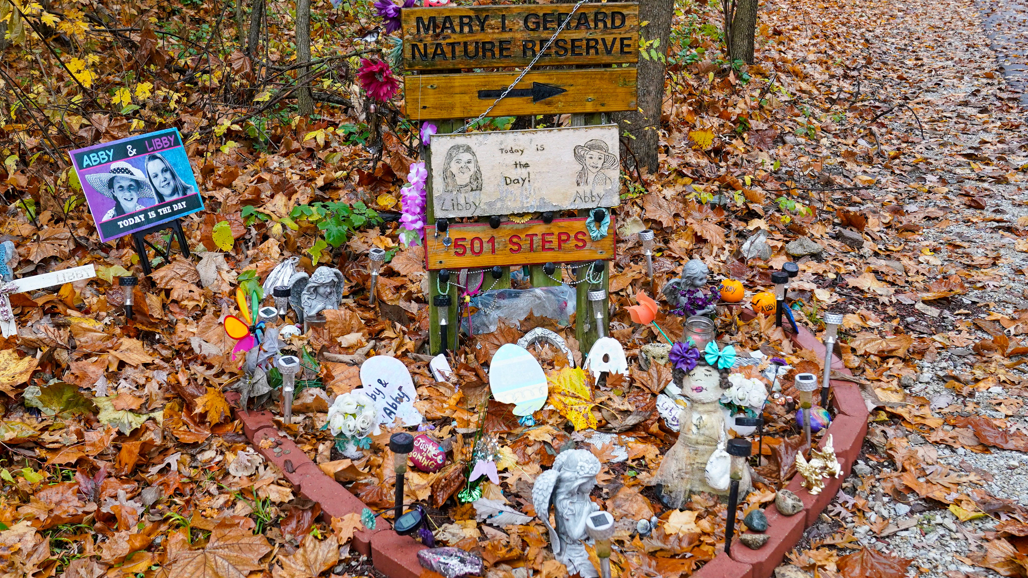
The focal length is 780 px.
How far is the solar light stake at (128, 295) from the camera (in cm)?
426.2
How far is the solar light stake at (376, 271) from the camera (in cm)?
468.4
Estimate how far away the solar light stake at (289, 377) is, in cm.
374.8
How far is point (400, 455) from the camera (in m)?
3.045
